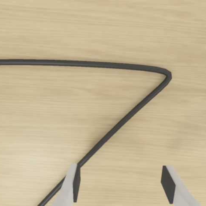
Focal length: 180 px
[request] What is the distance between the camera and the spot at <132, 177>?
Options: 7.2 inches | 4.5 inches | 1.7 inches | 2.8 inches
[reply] 7.2 inches
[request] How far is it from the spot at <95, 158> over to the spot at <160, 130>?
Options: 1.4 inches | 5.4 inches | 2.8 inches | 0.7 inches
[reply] 2.8 inches
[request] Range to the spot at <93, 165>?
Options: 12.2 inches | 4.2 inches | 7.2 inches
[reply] 7.2 inches
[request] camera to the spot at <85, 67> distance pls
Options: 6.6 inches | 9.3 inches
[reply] 6.6 inches
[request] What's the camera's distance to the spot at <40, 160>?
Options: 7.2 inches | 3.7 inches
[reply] 7.2 inches
